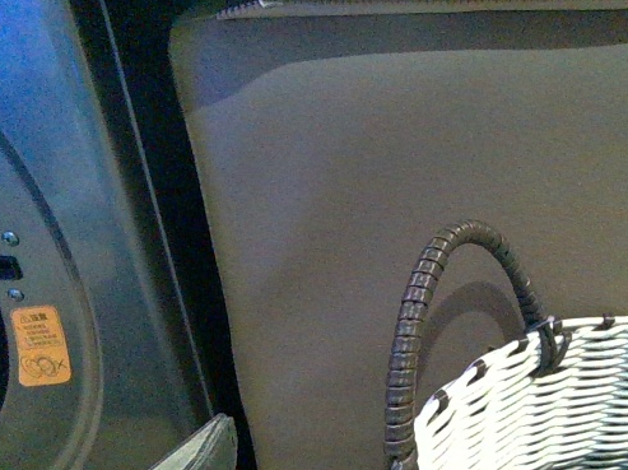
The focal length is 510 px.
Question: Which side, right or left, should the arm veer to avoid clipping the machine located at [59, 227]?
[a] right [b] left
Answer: [a]

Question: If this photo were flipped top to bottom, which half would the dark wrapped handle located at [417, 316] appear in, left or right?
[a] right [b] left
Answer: [a]

